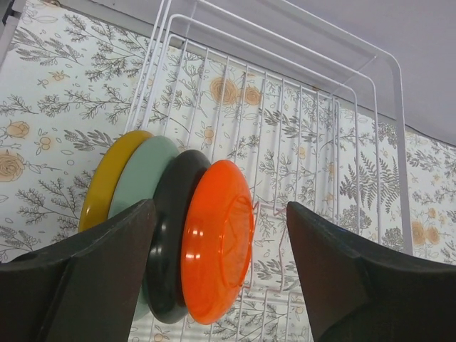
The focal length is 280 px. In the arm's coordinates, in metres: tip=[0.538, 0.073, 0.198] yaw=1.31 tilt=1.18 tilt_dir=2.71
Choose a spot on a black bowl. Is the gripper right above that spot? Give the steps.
Black bowl: at (181, 177)
Spot straight below the gripper: (188, 218)
Error right in the picture ≈ -0.006 m
Error up in the picture ≈ 0.030 m
Picture right, in the arm's axes = (cos(yaw), sin(yaw)) = (cos(1.31), sin(1.31)) = (0.258, 0.966)
Picture up, in the arm's axes = (-sin(yaw), cos(yaw)) = (-0.966, 0.258)
Move = error right × picture right + error up × picture up = -0.006 × (0.258, 0.966) + 0.030 × (-0.966, 0.258) = (-0.031, 0.002) m
Target = tip + move = (0.538, 0.073) + (-0.031, 0.002) = (0.507, 0.075) m
Distance to move = √((-0.031)² + 0.002²) = 0.031 m
Lined up (within 0.02 m)? 0.031 ≥ 0.02, so no
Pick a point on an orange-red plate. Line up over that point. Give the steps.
Orange-red plate: at (216, 256)
Spot straight below the gripper: (188, 218)
Error right in the picture ≈ 0.022 m
Error up in the picture ≈ -0.026 m
Picture right, in the arm's axes = (cos(yaw), sin(yaw)) = (cos(1.31), sin(1.31)) = (0.258, 0.966)
Picture up, in the arm's axes = (-sin(yaw), cos(yaw)) = (-0.966, 0.258)
Move = error right × picture right + error up × picture up = 0.022 × (0.258, 0.966) + (-0.026) × (-0.966, 0.258) = (0.031, 0.015) m
Target = tip + move = (0.538, 0.073) + (0.031, 0.015) = (0.569, 0.088) m
Distance to move = √(0.031² + 0.015²) = 0.034 m
Lined up before moving (within 0.02 m)? 0.034 ≥ 0.02, so no
